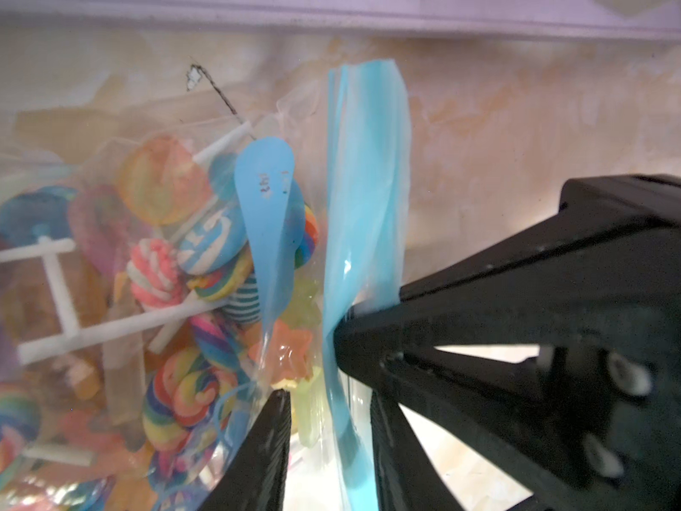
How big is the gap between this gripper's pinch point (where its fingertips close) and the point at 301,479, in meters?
0.06

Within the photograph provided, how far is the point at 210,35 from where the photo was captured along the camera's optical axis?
0.09 meters

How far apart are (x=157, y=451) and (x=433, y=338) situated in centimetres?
8.3

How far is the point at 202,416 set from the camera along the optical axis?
8.3 centimetres

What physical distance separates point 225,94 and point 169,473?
110mm

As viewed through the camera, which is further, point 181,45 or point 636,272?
point 181,45

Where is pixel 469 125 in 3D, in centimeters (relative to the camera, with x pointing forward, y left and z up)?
(12.9, -5.7, 5.4)

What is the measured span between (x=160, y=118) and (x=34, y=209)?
4.0cm

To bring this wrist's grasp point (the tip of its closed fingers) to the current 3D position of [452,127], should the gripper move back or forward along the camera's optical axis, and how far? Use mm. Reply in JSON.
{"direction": "forward", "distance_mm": 30}

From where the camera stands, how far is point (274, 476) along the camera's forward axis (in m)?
0.08

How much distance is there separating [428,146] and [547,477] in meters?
0.11

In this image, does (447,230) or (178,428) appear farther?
(447,230)

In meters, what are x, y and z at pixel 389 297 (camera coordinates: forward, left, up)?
(0.087, -0.015, -0.012)

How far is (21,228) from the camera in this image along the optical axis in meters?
0.07

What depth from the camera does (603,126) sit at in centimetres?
16.3

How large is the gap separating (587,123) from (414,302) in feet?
0.51

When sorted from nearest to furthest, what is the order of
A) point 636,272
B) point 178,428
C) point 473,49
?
point 636,272 → point 178,428 → point 473,49

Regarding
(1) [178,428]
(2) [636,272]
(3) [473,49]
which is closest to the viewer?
(2) [636,272]

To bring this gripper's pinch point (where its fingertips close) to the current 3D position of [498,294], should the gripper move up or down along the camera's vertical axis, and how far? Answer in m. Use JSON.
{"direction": "up", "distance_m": 0.039}

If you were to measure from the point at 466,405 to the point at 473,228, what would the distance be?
0.271ft

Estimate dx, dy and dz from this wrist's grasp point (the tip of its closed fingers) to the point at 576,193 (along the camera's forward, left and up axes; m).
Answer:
(0.002, -0.083, 0.067)

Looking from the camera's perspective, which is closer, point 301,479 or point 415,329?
point 415,329

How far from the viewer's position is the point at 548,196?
0.516 ft

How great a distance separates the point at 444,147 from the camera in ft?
0.41

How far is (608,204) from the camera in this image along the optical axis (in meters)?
0.08

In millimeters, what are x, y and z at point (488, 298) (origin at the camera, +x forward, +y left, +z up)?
(71, -35, -9)

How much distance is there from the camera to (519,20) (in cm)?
12.6
